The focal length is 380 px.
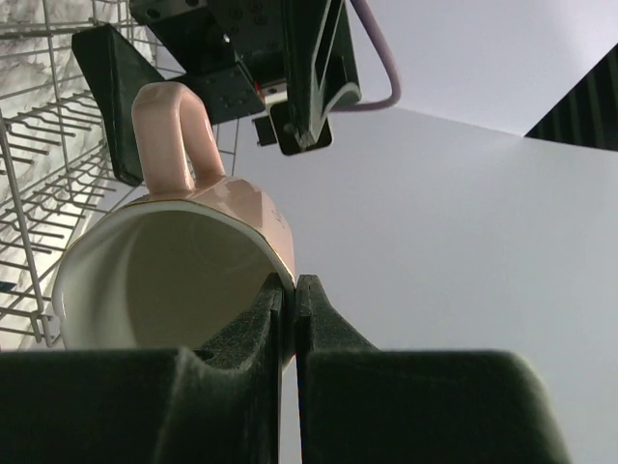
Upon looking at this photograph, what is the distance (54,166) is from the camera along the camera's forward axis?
58.3 cm

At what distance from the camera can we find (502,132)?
3.065ft

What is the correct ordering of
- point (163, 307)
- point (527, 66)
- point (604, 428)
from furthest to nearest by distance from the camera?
point (527, 66), point (604, 428), point (163, 307)

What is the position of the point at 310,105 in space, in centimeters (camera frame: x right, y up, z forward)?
(0.0, 4.8, 14.3)

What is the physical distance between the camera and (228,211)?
0.12m

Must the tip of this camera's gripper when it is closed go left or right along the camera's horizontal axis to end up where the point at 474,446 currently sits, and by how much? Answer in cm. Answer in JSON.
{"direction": "right", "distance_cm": 2.0}

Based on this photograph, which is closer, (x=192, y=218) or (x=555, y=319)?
(x=192, y=218)

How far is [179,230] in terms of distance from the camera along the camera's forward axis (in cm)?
16.1

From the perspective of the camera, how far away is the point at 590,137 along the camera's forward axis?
2086 millimetres

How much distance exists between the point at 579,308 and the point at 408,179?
0.44m

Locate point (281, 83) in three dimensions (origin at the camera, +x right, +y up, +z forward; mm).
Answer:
(-19, 100, 252)

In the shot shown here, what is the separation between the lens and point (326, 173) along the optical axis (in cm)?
82.1

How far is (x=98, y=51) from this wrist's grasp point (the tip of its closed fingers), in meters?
0.13

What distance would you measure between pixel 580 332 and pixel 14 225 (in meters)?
0.99

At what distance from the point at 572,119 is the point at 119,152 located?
258.7cm

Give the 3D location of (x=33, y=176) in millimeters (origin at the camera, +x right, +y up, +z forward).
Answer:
(-397, 82, 537)

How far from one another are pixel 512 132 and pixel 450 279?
44.9cm

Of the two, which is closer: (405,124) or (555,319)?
(555,319)

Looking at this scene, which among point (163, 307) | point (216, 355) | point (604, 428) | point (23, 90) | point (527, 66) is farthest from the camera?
point (527, 66)

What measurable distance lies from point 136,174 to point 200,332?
0.239 feet

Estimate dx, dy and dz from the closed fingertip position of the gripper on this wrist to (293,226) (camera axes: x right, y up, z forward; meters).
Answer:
(-0.029, 0.032, 0.611)

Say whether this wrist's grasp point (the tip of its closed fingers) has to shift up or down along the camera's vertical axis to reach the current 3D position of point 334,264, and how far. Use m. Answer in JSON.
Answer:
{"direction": "down", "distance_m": 0.041}

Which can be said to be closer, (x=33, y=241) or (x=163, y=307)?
(x=163, y=307)

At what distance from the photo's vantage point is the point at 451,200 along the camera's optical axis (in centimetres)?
83.5

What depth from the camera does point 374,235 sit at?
776 mm

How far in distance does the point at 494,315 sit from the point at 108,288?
754 millimetres

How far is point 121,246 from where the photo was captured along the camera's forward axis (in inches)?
5.63
